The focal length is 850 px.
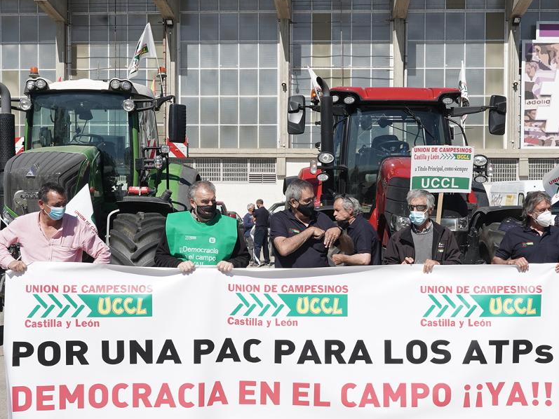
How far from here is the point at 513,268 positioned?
6173mm

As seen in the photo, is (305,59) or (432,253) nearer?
(432,253)

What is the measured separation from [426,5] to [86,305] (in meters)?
24.3

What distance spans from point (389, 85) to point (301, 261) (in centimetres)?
2249

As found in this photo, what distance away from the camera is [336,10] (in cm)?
2858

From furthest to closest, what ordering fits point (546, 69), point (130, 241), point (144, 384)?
point (546, 69) → point (130, 241) → point (144, 384)

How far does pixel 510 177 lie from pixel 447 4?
243 inches

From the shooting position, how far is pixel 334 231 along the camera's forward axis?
6778mm

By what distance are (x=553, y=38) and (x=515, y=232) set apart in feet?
76.0

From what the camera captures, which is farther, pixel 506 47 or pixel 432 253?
pixel 506 47

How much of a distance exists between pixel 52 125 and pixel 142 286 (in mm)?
4850

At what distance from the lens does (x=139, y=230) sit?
8592mm

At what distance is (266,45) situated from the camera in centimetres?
2856

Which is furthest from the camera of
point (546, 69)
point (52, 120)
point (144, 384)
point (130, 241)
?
point (546, 69)

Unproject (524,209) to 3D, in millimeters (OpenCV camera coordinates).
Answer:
(2044, -3, 7056)

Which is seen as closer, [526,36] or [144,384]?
[144,384]

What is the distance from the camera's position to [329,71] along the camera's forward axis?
28655mm

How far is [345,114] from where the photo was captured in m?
10.2

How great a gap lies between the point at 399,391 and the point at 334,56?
23510 mm

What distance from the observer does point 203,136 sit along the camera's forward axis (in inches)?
1132

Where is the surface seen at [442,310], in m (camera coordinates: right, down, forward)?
(1.18, 0.73, 6.13)

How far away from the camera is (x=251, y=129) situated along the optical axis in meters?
28.7

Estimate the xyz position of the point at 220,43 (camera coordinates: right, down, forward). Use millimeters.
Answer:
(-1974, -5565, 28635)
